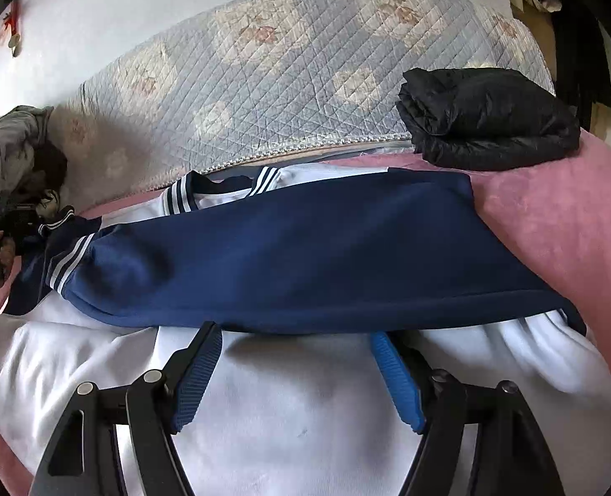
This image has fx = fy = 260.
How much distance separates the camera from the point at <193, 79>? Give it in mm. Format: JSON
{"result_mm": 423}
The point at <449, 321> nearer to the lens than the point at <403, 254>? Format: JSON
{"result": true}
What's the depth of the point at <432, 337> in this frame? Give it in mm. Format: JSON
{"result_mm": 133}
How far from the camera would you say the point at <130, 181> is? Give it in mm. Format: JSON
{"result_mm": 485}
Give an estimate of the distance between the point at <449, 321> and the point at <130, 181>. Give it in mm. Format: JSON
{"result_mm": 641}
Which sits further from the lens, the point at <171, 318> or the point at <333, 323>? Format: JSON
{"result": "point at <171, 318>"}
How far from the point at <171, 318> is the point at <432, 337>? Give it in mm. Format: JSON
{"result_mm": 172}
